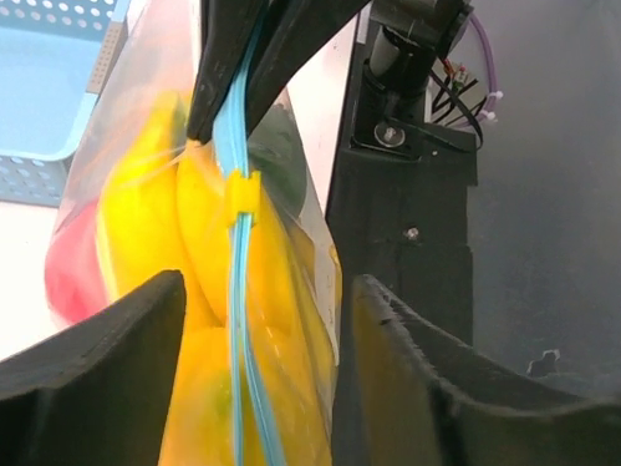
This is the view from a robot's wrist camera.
Depth check: is the zipper at 235,279 in front of the spot at pixel 42,135 from the camera's point of view? Reply YES or NO. YES
Find the depth of the spot at pixel 112,269. Reply in plain English. Around 0.179 metres.
How far from the camera would you say the spot at pixel 518,84 is? Reply in plain English. Roughly 0.603 metres from the viewpoint.
Not the pixel distance, the real one: how far is the spot at pixel 90,221 from the zipper at 235,279? Reply in plain English. Straight line: 0.086 metres.
Which lies at a shorter distance from the camera: the spot at pixel 115,30 or the spot at pixel 182,304? Reply in plain English. Going with the spot at pixel 182,304.
Tell me how far into the scene the spot at pixel 18,138 sits, measured from the camera. Reply in plain English. Approximately 0.458 metres.
